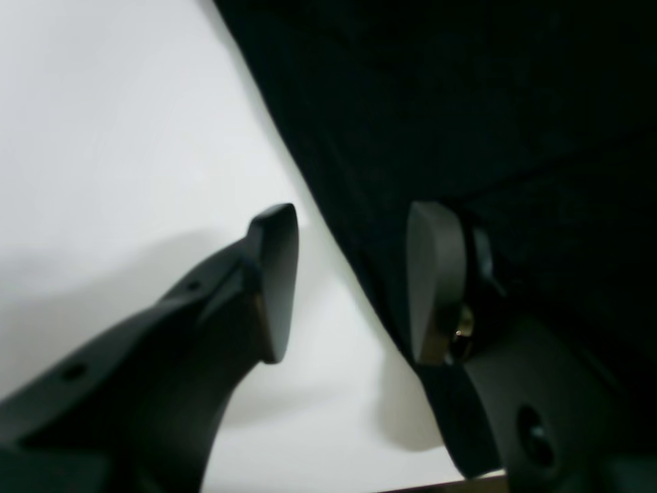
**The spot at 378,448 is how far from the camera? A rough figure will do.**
18 centimeters

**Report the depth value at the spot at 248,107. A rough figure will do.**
15 centimeters

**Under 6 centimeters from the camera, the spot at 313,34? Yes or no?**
no

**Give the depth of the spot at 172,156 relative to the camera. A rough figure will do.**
17 centimeters

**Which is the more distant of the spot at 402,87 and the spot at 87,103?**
the spot at 87,103

